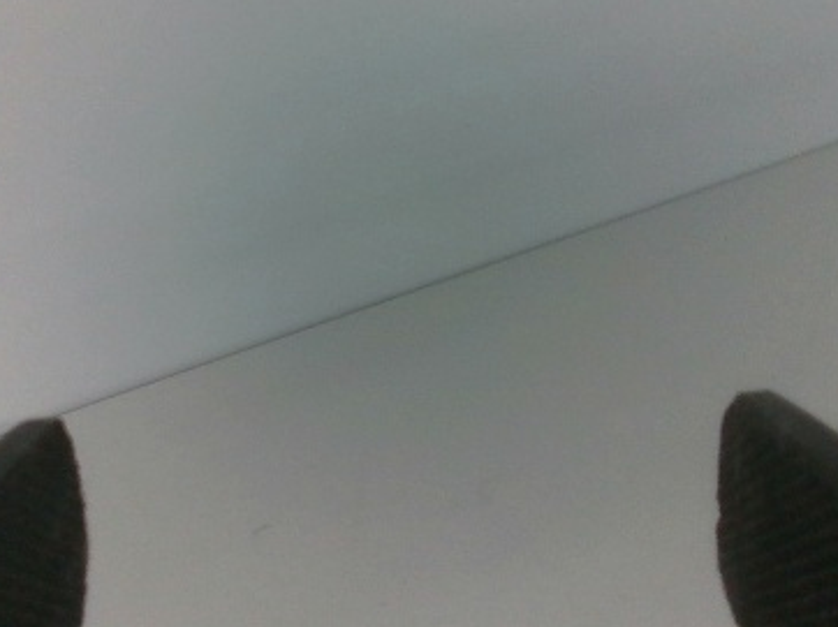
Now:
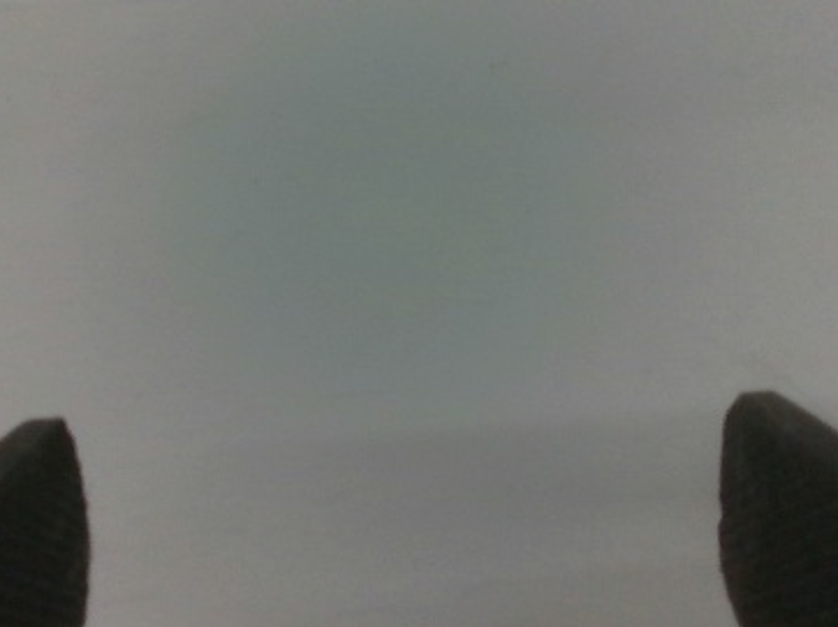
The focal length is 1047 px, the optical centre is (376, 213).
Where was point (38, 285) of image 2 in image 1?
out of view
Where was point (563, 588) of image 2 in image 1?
out of view
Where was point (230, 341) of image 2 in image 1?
out of view
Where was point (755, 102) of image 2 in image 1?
[506, 550]
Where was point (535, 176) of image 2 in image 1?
out of view
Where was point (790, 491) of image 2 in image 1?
on the gripper
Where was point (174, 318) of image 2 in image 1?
out of view
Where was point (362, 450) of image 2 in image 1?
out of view
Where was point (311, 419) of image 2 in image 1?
out of view
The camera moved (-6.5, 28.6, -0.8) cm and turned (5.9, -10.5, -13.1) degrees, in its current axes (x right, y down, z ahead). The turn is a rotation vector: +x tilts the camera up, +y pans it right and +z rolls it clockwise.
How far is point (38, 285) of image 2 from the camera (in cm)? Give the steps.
Match in image 1: out of view, so can't triangulate
Depth by eye ≈ 40.2 cm
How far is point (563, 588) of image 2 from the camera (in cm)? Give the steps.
Match in image 1: out of view, so can't triangulate
Depth by eye ≈ 28.1 cm
